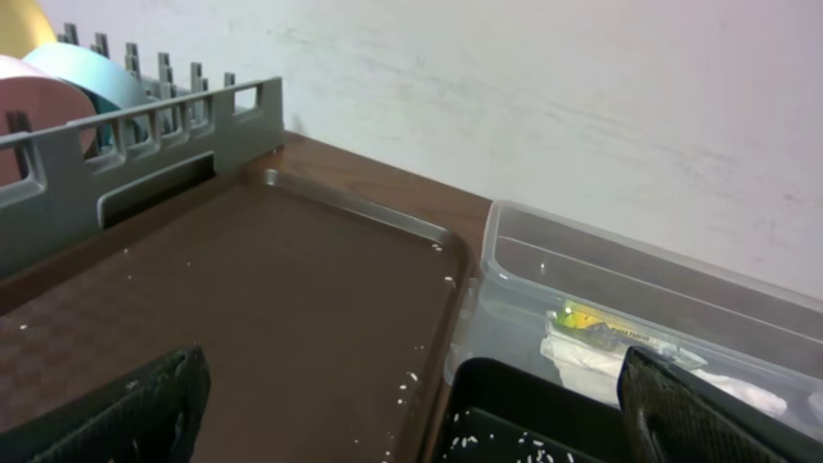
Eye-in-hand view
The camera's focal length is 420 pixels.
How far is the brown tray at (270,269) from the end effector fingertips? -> 30.6 centimetres
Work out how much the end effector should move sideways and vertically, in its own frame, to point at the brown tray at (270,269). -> left: 12.5 centimetres and down: 11.7 centimetres
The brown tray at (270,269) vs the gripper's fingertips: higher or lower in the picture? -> higher
